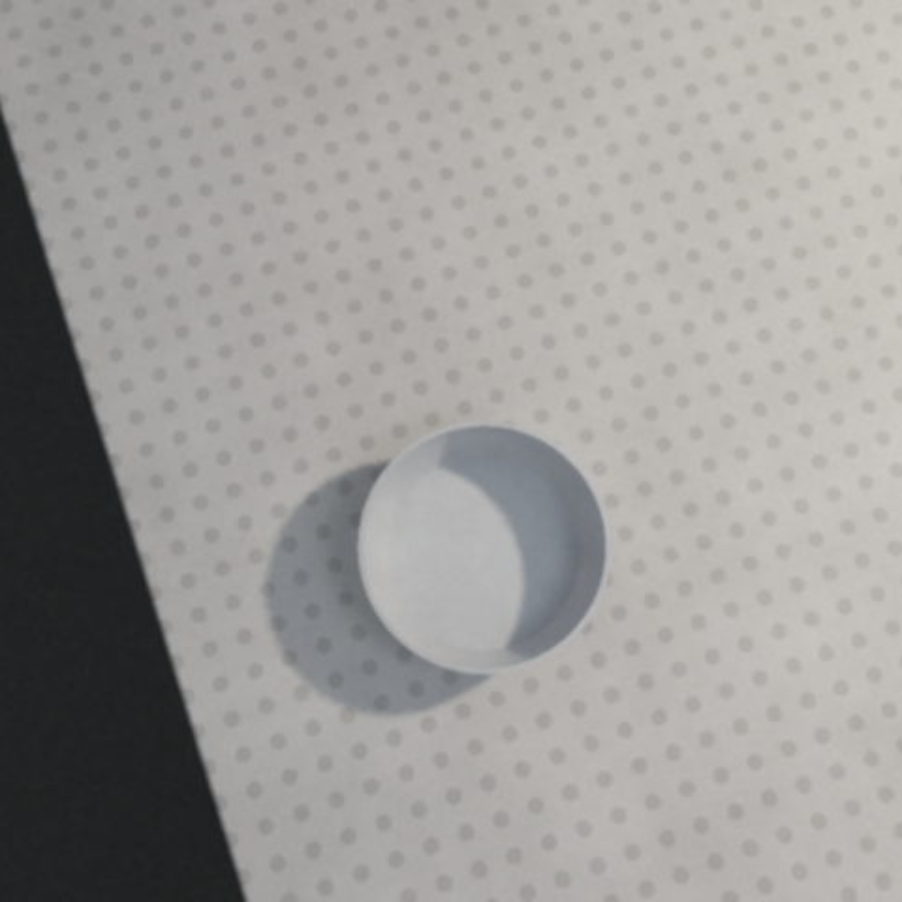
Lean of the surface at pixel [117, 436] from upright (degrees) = 89
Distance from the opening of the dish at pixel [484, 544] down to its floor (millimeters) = 34
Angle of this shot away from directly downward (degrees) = 11
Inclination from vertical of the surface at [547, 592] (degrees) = 90
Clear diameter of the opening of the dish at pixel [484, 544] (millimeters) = 105
